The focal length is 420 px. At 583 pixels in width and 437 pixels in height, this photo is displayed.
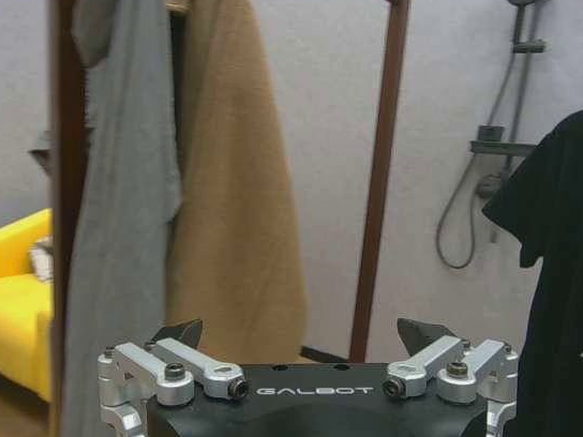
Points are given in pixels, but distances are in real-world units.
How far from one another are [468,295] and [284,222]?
1546mm

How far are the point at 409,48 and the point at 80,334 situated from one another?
1.705 m

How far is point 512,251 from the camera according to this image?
167.9 centimetres

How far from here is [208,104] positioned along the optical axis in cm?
43.9

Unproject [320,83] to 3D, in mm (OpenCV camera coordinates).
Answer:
(137, -634, 2000)

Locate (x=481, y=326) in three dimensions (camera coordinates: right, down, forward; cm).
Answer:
(78.7, 44.7, 175.3)

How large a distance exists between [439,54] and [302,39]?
0.642m

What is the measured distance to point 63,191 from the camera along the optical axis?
55.7 centimetres

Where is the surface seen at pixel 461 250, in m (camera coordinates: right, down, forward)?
(0.703, 0.132, 1.765)

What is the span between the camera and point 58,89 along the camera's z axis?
1.770 feet

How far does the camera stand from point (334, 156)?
6.542 feet

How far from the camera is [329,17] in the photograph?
6.414 ft

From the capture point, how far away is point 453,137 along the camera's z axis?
1745mm

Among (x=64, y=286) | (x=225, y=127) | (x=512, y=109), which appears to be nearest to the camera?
(x=225, y=127)

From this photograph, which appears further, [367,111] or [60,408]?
[367,111]

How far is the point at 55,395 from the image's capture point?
0.611 meters

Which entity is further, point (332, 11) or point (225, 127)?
point (332, 11)

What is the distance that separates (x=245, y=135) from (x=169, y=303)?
7.51 inches

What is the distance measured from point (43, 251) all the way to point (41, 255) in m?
0.020

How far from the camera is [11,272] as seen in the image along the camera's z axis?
171.7cm

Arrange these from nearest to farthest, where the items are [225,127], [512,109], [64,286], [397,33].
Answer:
[225,127]
[64,286]
[397,33]
[512,109]

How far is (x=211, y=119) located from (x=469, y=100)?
1541mm

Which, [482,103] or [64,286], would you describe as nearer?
[64,286]
